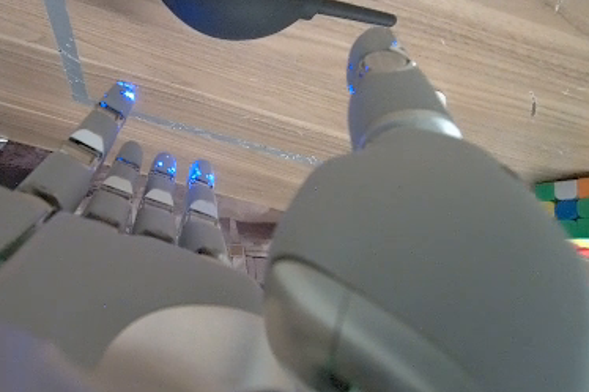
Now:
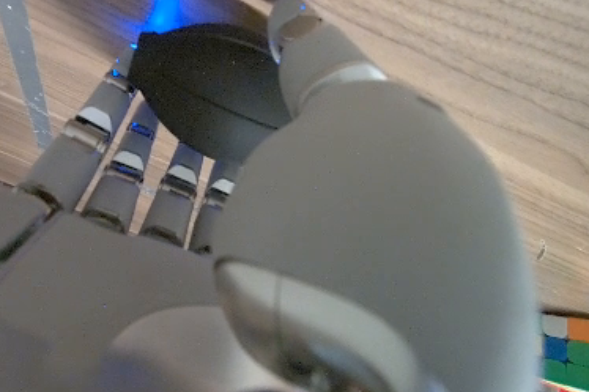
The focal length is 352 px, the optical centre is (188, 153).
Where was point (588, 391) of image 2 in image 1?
out of view
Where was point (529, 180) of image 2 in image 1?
[501, 25]
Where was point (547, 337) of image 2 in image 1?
[559, 201]
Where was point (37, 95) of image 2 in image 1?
[68, 41]
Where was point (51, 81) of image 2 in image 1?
[79, 22]
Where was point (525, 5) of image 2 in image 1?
out of view
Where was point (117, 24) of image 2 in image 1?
out of view
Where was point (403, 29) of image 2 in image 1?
out of view
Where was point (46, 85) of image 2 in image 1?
[75, 29]
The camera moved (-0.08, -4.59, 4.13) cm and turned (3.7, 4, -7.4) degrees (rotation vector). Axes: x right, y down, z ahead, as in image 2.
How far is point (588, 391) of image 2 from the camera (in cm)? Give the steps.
Same point in image 1: out of view, so can't triangulate
Estimated depth ≈ 28.9 cm
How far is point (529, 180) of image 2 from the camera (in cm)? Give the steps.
Same point in image 1: (501, 25)
Lens distortion: small, but non-square pixels can throw off triangulation
Estimated depth ≈ 18.3 cm
